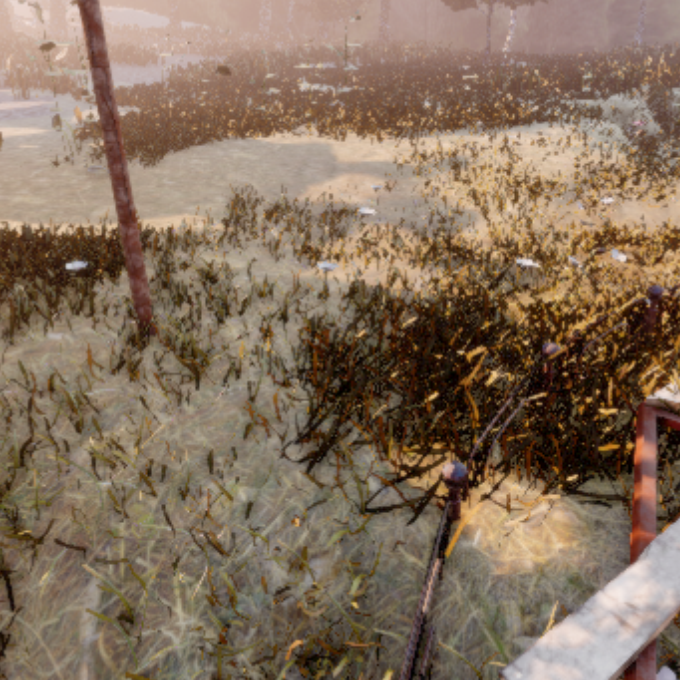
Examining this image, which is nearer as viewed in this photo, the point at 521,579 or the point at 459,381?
the point at 521,579

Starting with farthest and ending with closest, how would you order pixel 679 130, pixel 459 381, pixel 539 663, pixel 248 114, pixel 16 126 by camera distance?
pixel 679 130 → pixel 16 126 → pixel 248 114 → pixel 459 381 → pixel 539 663

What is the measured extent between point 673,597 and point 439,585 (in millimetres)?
1339

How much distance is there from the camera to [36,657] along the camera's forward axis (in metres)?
4.20

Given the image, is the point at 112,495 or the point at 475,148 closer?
the point at 112,495

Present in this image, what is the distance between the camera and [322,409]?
5367mm

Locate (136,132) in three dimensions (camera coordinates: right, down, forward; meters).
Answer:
(-4.89, -5.10, 15.69)

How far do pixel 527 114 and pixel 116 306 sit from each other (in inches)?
556

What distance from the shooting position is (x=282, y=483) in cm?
467

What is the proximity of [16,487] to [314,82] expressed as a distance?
27.6 m

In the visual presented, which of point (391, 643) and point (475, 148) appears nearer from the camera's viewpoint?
point (391, 643)

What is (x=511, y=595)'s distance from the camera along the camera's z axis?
12.8 ft

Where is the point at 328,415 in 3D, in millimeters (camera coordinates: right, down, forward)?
(-70, 554, 4849)

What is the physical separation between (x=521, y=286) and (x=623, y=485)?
372cm

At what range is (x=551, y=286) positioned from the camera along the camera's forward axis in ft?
27.7

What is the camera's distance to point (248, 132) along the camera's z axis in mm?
16960

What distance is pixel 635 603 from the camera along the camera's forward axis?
320cm

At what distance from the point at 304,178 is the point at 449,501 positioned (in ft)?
35.0

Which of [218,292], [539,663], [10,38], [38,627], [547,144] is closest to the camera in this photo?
[539,663]

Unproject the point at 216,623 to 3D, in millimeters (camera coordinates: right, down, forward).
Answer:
(-701, 1635, 3876)

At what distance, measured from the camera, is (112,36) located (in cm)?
6842

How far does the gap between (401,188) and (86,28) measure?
869 centimetres

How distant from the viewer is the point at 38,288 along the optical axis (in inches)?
283
